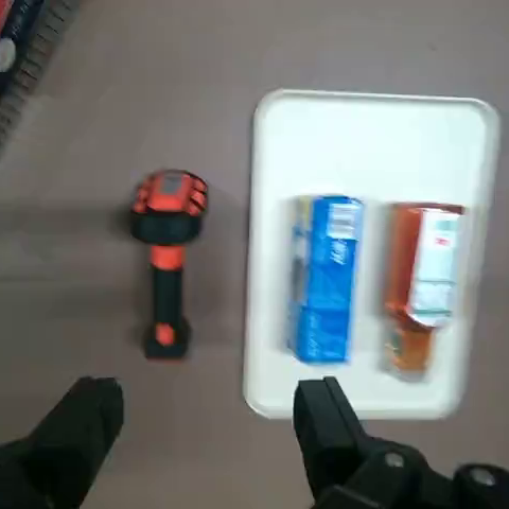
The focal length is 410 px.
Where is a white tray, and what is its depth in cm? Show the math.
Location: (370, 399)
Edges: (247, 253), (480, 264)
Apparent size = sqrt((480 - 247)**2 + (264 - 253)**2) = 233 px
True size ~ 27.6 cm
Depth = focal length * true size / apparent size = 410 * 27.6 / 233 = 48.6 cm
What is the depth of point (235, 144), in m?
0.449
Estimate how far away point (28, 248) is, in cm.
46.6
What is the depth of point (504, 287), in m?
0.489
